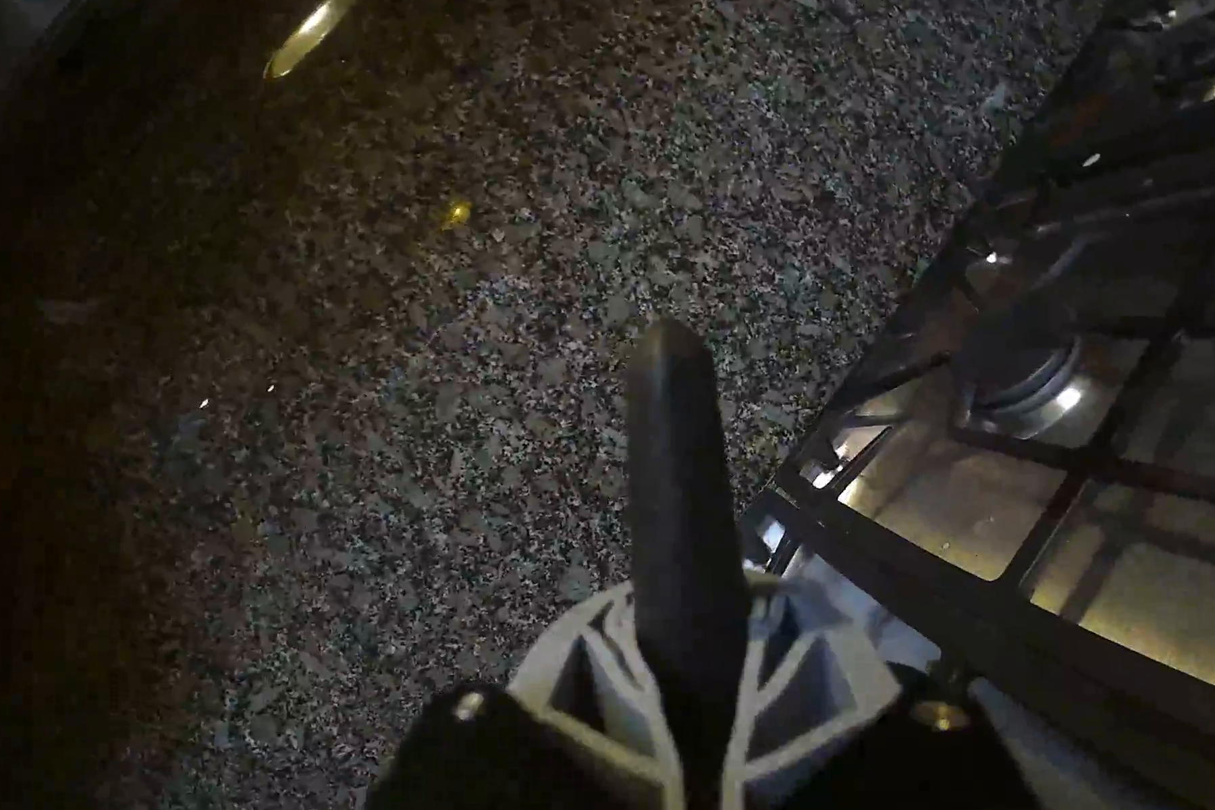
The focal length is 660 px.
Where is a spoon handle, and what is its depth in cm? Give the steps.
Pixel: (683, 527)
Edge pixels: (633, 589), (746, 580)
Size in pixels = √((746 - 633)² + (589 - 580)²) = 113 px
True size ≈ 1.8 cm
Depth = focal length · true size / size in pixels = 660 · 1.8 / 113 = 10.5 cm
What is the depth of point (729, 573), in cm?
10.4
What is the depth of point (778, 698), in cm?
8.6
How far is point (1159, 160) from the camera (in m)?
0.36
